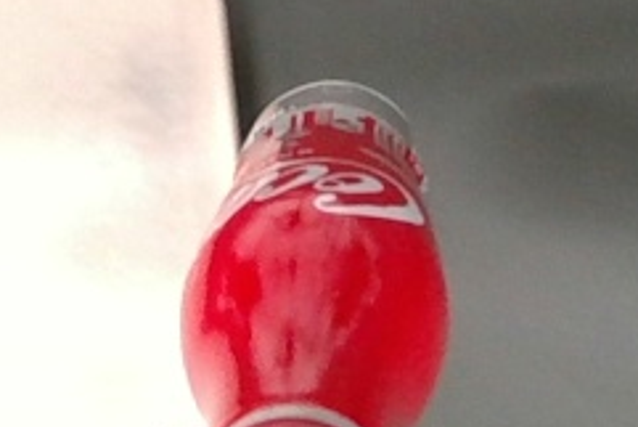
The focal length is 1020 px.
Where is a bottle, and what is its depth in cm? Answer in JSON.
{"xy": [313, 308], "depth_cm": 15.6}
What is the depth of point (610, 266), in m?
0.402
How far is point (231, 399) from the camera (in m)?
0.146
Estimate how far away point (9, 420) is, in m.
0.440
